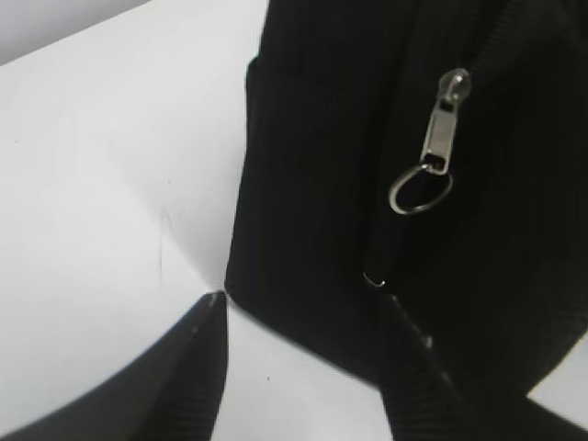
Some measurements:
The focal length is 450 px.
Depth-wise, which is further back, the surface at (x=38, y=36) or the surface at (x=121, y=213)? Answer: the surface at (x=38, y=36)
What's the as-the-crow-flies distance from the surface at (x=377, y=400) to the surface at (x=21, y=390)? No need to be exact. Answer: 6 inches
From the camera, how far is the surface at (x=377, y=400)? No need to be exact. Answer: 8 inches
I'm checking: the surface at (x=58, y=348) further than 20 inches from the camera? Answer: no
